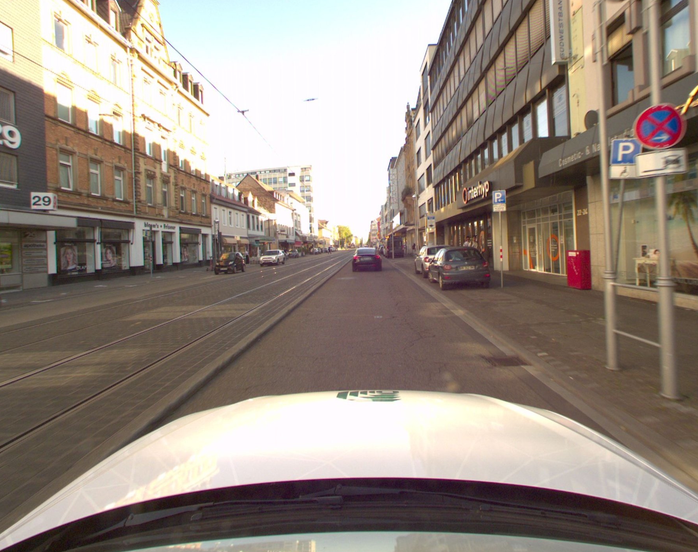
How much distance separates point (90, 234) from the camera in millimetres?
24109

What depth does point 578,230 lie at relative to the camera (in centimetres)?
1110

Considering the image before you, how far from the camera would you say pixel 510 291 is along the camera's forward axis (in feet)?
37.5

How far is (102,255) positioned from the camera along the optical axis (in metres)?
26.5

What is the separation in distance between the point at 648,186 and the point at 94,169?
28.3 m

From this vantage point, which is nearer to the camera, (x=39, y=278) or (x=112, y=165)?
(x=39, y=278)

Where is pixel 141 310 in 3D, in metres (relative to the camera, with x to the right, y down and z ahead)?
(-5.48, 0.87, 10.46)

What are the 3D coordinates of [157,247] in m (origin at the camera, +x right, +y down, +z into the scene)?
(-15.22, -2.33, 30.91)

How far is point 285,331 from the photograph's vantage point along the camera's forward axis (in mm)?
7264

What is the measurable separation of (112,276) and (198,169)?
16580mm

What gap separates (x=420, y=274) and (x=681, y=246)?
11964 millimetres

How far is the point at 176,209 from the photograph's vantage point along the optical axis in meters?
33.4

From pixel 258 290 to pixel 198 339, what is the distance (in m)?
7.74

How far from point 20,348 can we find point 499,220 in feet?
59.8

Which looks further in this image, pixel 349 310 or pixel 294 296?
pixel 294 296

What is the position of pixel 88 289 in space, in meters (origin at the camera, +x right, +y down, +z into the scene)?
(-12.83, 0.61, 19.45)

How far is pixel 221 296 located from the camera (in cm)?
1259

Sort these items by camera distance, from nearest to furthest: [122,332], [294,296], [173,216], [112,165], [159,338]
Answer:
[159,338]
[122,332]
[294,296]
[112,165]
[173,216]

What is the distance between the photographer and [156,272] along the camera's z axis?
30.6 metres

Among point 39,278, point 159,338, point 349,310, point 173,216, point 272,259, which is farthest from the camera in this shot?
point 272,259

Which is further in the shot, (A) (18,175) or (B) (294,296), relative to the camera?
(A) (18,175)

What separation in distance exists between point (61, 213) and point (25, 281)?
4194 mm

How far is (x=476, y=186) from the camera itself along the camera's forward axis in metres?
15.3
